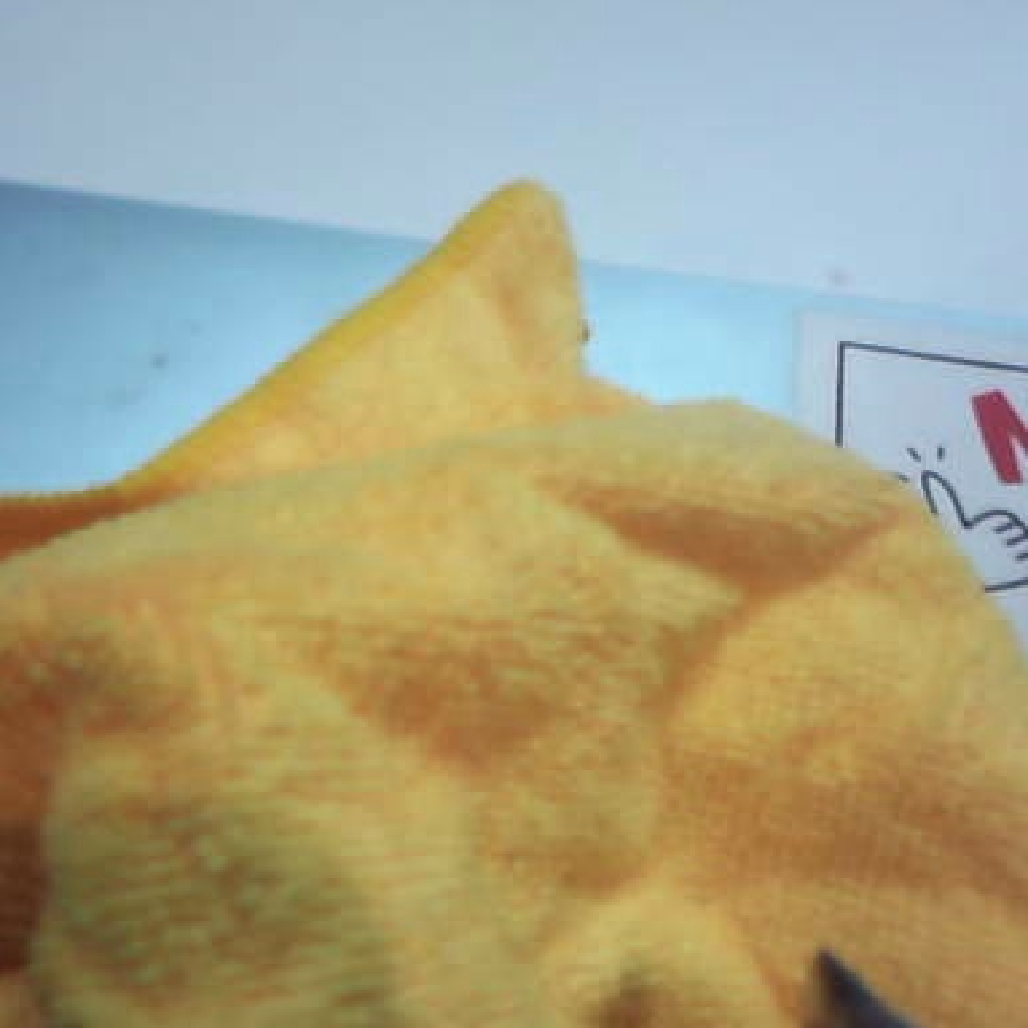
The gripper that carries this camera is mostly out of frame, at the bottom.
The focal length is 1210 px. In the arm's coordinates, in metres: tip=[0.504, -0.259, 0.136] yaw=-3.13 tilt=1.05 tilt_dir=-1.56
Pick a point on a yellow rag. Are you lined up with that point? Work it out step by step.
Yellow rag: pixel (412, 768)
Going straight down, the gripper lands at: (336, 1020)
Gap right in the picture ≈ 0.005 m
Gap up in the picture ≈ 0.023 m
Picture right, in the arm's axes = (cos(yaw), sin(yaw)) = (cos(-3.13), sin(-3.13)) = (-1.000, -0.012)
Picture up, in the arm's axes = (-sin(yaw), cos(yaw)) = (0.012, -1.000)
Move = gap right × picture right + gap up × picture up = 0.005 × (-1.000, -0.012) + 0.023 × (0.012, -1.000) = (-0.005, -0.023) m
Goal = tip + move = (0.504, -0.259) + (-0.005, -0.023) = (0.499, -0.282) m
Distance to move = √((-0.005)² + (-0.023)²) = 0.024 m
Lined up (within 0.02 m)? 0.024 ≥ 0.02, so no
